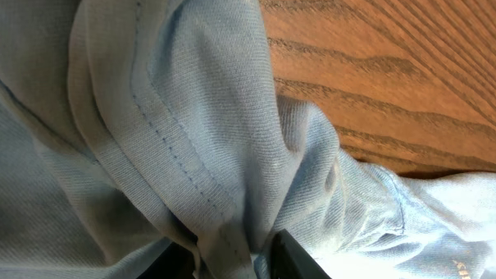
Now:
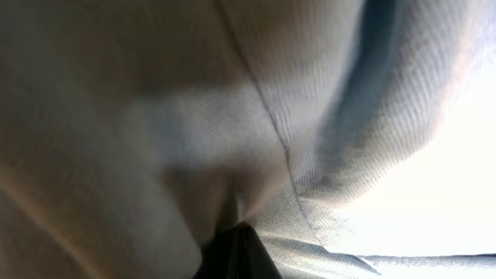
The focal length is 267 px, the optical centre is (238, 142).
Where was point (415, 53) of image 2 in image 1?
out of view
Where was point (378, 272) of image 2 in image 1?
out of view
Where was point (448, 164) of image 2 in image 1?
out of view
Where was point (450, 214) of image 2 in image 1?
out of view
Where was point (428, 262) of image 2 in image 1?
out of view
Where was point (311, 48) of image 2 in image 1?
out of view
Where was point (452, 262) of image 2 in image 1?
out of view
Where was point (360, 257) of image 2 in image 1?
out of view
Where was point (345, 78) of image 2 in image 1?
out of view
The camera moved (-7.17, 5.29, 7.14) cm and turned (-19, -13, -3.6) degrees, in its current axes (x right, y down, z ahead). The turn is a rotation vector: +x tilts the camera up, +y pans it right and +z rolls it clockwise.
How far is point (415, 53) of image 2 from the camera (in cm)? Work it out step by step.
In image 1: out of view, so can't triangulate
Depth: about 6.4 cm
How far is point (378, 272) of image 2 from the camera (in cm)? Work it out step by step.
In image 1: out of view, so can't triangulate
Depth: about 12.3 cm
